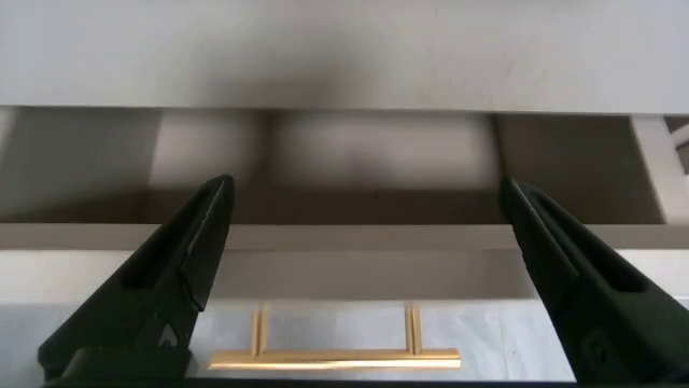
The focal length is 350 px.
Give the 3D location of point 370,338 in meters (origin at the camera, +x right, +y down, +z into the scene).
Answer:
(0.050, 0.255, 0.610)

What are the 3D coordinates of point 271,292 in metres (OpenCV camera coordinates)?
(-0.032, 0.046, 0.160)

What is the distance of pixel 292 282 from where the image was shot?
160mm

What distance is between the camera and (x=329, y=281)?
0.16 metres

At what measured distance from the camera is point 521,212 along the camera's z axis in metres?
0.12

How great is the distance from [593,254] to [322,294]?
10.5 centimetres

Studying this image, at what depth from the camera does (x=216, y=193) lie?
0.387 ft

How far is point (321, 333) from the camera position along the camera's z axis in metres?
0.61

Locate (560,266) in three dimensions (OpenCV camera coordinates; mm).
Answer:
(60, 21, 96)

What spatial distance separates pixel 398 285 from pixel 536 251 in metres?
0.07

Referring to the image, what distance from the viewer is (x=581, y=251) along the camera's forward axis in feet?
0.31

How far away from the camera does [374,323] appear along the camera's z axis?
2.042ft

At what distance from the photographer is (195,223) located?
4.01 inches

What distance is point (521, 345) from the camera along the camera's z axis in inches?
23.58
